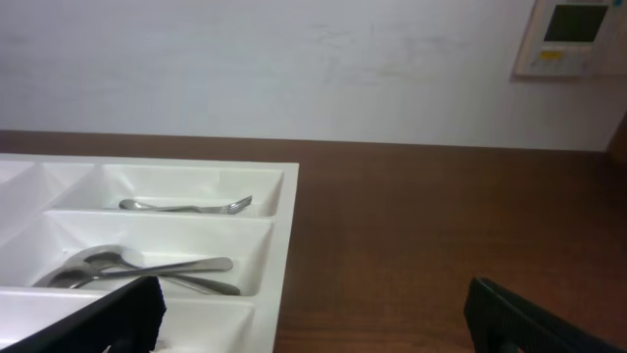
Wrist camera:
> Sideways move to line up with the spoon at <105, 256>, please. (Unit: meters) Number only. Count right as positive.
-0.215
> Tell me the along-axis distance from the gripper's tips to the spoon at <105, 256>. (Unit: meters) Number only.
0.189
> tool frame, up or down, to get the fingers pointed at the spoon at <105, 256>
down
